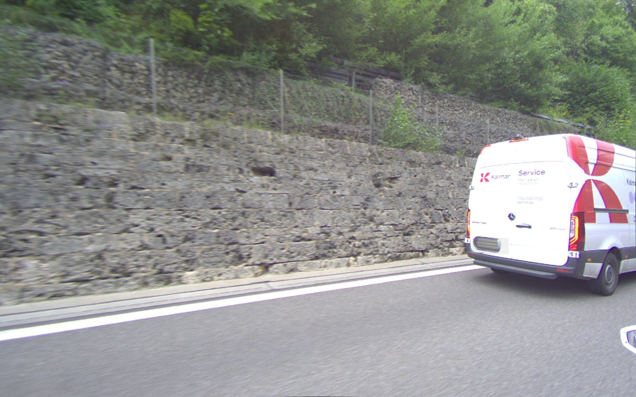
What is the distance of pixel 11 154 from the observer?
4.61 metres

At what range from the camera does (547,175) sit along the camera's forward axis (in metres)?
4.54

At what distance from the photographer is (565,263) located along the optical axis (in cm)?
471

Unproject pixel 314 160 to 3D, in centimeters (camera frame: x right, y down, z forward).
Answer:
(-14, -87, 725)

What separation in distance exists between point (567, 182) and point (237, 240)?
5.38 m

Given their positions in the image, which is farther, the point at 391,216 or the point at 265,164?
the point at 391,216

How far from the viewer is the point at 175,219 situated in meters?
5.50

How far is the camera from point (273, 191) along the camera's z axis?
6.50m

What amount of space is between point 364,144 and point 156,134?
4615mm

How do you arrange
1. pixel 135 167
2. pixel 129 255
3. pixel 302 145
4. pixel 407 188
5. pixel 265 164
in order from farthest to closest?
1. pixel 407 188
2. pixel 302 145
3. pixel 265 164
4. pixel 135 167
5. pixel 129 255

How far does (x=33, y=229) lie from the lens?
456 cm

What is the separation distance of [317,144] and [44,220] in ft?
16.2

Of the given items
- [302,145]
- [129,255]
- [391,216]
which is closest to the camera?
[129,255]

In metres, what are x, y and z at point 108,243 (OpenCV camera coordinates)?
(-3.19, 0.62, 4.91)

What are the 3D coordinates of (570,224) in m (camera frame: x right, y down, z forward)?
(3.64, 0.33, 4.76)

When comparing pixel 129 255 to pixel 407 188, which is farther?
pixel 407 188

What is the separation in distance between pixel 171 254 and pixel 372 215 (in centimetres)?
439

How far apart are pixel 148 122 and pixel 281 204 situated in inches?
108

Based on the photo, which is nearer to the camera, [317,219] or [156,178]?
[156,178]

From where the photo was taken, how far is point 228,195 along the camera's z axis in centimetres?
606

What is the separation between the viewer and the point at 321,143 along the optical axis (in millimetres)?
7483

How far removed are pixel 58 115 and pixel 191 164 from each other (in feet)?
6.58

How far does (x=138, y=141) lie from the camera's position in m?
5.47
